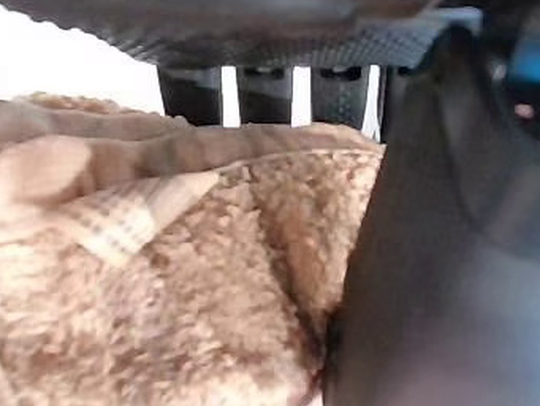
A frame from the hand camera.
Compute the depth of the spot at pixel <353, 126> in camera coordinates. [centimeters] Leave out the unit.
13
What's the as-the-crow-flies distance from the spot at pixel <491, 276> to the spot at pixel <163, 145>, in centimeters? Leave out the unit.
7
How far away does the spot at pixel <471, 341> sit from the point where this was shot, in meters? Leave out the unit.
0.06
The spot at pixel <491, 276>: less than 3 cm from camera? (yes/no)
No
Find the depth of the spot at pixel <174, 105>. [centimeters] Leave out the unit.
12
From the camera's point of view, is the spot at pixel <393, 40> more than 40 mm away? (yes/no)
Yes
